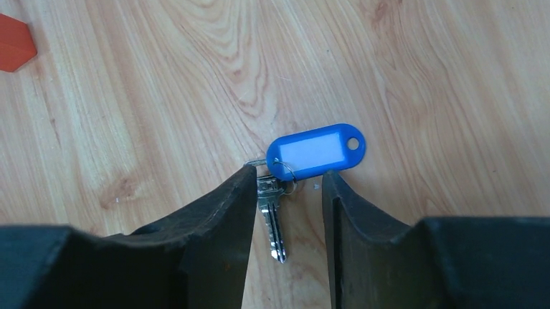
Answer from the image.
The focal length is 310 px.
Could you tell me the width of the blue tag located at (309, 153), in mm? Approximately 22 millimeters.
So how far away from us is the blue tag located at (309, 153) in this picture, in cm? Approximately 15.0 centimeters.
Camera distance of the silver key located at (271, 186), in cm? Approximately 15.6 centimeters.
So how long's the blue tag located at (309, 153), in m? Approximately 0.050 meters.
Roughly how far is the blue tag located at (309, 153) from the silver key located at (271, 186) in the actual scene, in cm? Approximately 2.6 centimeters.
